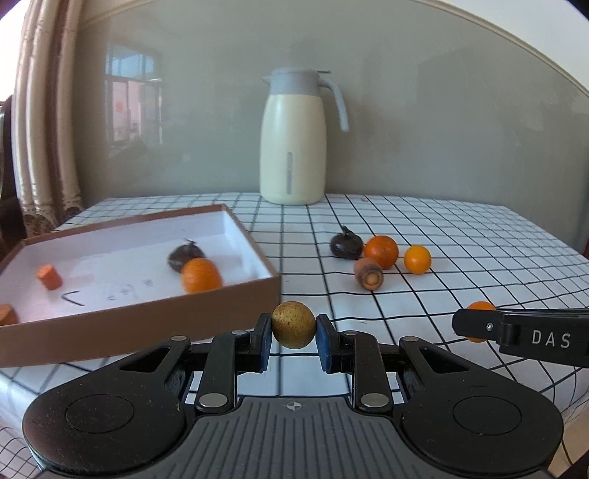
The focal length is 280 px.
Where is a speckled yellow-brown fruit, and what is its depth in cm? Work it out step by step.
Pixel: (293, 320)
Opposite edges: (293, 301), (293, 349)
Apparent size = 349 - 301 = 48 px
Physical size ≈ 2.5 cm
Depth = focal length * physical size / apparent size = 280 * 2.5 / 48 = 14.6 cm
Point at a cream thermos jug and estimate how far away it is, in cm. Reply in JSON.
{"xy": [293, 138], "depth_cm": 47.1}
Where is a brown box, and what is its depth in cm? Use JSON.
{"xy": [119, 260], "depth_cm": 30.8}
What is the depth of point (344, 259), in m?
0.34
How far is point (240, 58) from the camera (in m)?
0.50
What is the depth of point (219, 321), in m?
0.21
